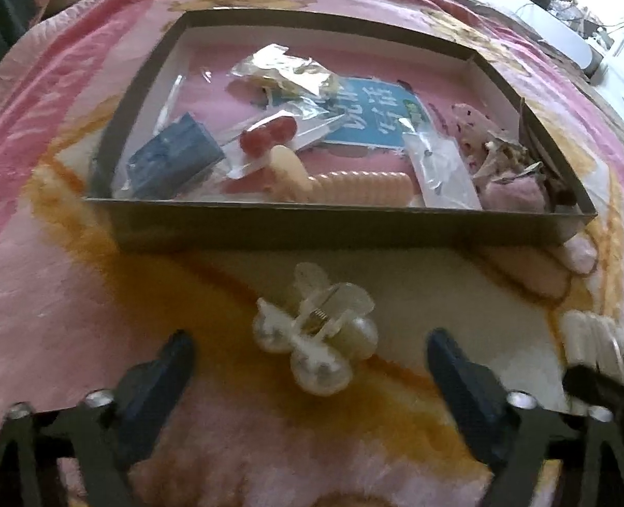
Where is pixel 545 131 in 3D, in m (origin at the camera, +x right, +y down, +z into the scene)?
(0.196, -0.101, 0.200)

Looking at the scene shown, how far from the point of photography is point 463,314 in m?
0.144

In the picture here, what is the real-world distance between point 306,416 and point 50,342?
0.388 ft

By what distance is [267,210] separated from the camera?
0.377ft

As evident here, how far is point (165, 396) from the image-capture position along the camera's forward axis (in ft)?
0.261

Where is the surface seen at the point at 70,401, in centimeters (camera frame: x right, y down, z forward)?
(-10.0, 6.2, 9.4)

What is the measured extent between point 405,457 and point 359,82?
251 millimetres

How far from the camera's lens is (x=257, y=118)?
18.3 cm

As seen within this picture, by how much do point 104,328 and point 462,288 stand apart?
17.2cm

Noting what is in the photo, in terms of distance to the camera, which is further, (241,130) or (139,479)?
(241,130)

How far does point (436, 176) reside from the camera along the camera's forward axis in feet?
0.571

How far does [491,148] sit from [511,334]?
119 millimetres

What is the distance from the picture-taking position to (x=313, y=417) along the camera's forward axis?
0.110 meters

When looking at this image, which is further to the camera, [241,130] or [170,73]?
[170,73]

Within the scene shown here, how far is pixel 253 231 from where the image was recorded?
0.416 feet

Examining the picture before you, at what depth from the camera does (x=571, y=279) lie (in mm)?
172

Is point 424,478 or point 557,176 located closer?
point 424,478

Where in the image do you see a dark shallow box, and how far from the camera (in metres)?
(335, 227), 0.130 metres
